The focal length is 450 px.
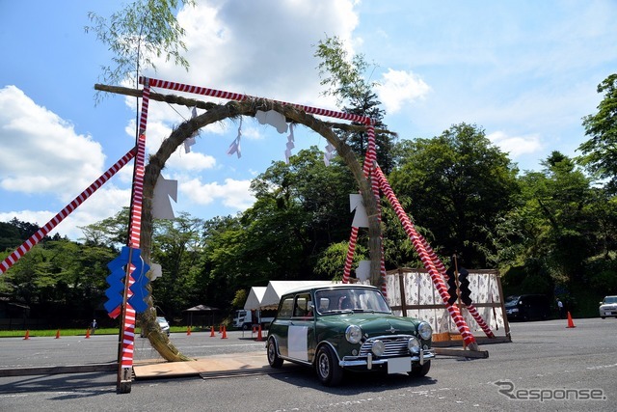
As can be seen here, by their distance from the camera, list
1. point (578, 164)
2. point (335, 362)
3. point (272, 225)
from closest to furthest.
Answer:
1. point (335, 362)
2. point (578, 164)
3. point (272, 225)

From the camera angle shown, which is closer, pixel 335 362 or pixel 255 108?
pixel 335 362

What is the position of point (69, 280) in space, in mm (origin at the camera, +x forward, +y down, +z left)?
(48219, 8022, 25785)

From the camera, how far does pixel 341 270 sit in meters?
24.0

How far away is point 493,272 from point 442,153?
24.0m

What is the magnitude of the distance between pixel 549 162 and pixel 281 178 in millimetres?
27684

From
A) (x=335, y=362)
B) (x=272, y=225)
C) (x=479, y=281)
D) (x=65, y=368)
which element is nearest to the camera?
(x=335, y=362)

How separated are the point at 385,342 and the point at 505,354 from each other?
4701 millimetres

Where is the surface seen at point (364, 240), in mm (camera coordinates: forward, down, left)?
(26891, 2092, -3399)

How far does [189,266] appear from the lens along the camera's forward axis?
174 feet

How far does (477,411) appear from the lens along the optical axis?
484cm

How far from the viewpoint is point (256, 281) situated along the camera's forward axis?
4172 cm

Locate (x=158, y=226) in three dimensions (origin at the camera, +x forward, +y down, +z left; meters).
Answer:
(44.97, 2.04, 15.11)

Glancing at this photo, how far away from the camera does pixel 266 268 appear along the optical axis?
41531 millimetres

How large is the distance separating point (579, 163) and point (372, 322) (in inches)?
1287

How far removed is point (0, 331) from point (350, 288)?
151 ft

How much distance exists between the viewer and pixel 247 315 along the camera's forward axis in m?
37.8

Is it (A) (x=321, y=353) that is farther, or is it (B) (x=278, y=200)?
(B) (x=278, y=200)

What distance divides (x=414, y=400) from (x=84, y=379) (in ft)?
20.6

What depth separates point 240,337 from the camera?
2544 cm

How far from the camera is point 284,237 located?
41.9 m

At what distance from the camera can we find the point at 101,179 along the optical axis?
30.7ft
